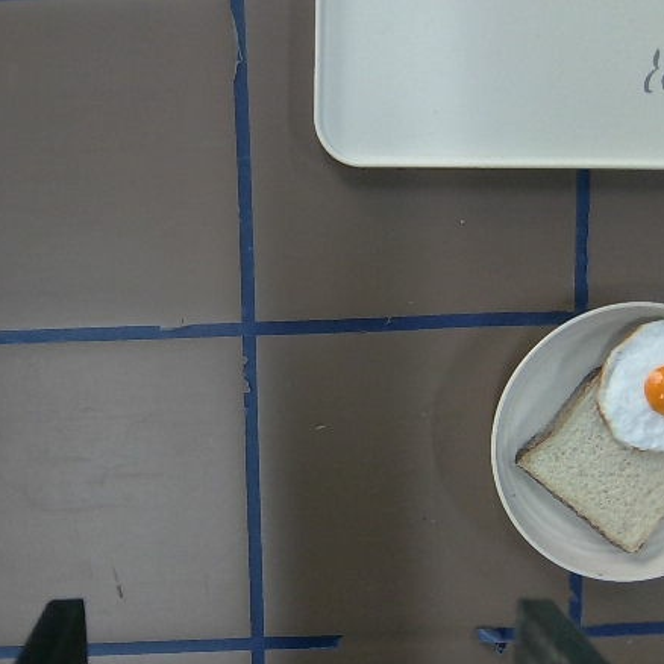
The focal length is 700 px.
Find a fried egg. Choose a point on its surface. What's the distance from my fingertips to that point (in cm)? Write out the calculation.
Where the fingertips would meet: pixel (294, 616), depth ~ 16.0 cm
Fried egg: pixel (658, 396), depth ~ 48.2 cm
Ahead = object depth - fingertip depth = 48.2 - 16.0 = 32.2 cm
Right of the fingertips ~ 27.4 cm
Down from the fingertips ~ -3.4 cm
Distance = sqrt(ahead**2 + right**2 + down**2) = sqrt(32.2**2 + 27.4**2 + (-3.4)**2) = 42.4 cm
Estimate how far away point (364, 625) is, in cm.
53.3
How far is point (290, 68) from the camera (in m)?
0.490
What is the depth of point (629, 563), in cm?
51.0
